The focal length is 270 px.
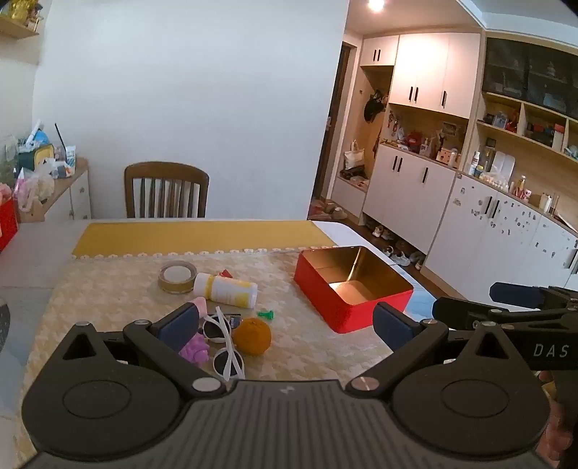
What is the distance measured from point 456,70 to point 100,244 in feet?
8.56

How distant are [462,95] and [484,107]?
0.703 ft

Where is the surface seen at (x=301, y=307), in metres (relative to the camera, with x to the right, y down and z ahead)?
(0.029, 0.123, 0.486)

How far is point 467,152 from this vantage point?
1.74 metres

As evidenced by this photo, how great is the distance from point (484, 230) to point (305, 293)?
184.6cm

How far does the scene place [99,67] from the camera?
32.69 inches

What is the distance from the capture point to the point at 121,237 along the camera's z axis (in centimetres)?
57.4

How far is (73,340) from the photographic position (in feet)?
0.23

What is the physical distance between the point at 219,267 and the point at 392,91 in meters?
2.65

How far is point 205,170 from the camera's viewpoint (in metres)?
1.31

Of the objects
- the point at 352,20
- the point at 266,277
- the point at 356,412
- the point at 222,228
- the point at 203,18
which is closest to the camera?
the point at 356,412

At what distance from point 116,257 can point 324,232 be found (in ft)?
1.89

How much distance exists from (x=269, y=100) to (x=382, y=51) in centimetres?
204.8

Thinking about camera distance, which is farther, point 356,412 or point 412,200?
point 412,200

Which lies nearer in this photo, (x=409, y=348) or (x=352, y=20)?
(x=409, y=348)

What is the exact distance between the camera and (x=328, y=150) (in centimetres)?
326.7

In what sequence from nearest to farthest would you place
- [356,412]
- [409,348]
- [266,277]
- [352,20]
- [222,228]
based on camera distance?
1. [356,412]
2. [409,348]
3. [266,277]
4. [222,228]
5. [352,20]

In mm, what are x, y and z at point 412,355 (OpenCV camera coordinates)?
(38, 35, 70)

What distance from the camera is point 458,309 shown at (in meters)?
0.14

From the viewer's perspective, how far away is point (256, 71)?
1.17 metres

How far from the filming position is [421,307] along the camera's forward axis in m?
0.55

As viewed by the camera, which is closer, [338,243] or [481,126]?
[338,243]

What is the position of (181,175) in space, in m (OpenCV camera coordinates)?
(-0.482, -0.299, 1.163)
